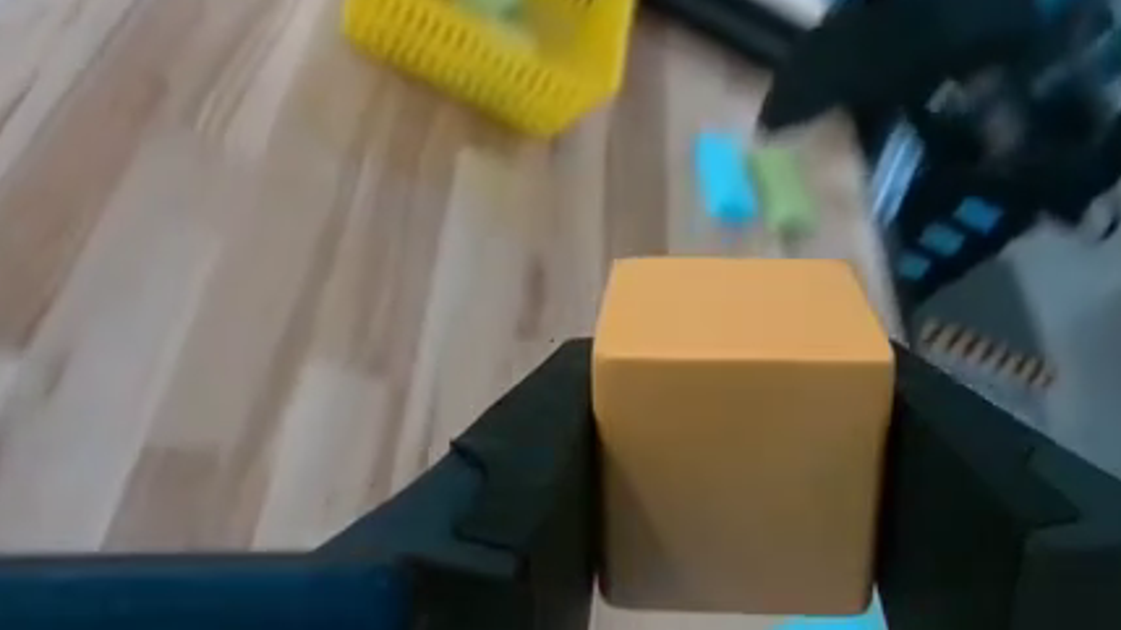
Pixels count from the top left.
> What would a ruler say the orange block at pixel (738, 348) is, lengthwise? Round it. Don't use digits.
Four centimetres.
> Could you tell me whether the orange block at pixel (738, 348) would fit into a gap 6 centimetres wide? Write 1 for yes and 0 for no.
1
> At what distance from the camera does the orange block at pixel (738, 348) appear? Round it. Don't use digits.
Nine centimetres.
